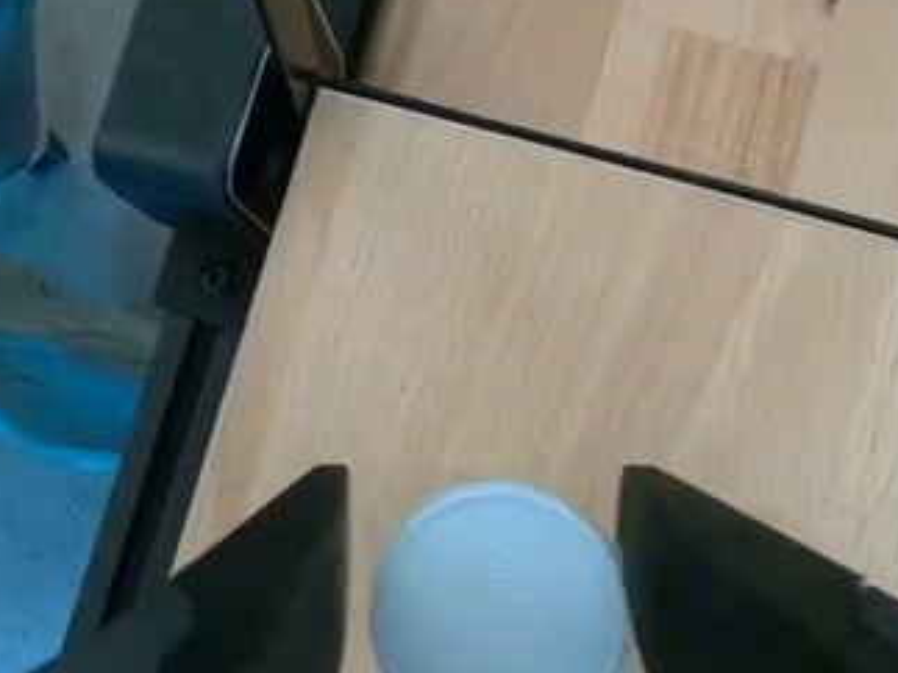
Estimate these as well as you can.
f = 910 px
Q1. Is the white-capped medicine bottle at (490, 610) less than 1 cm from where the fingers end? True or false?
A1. false

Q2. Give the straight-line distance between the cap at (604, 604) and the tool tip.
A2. 2.3 cm

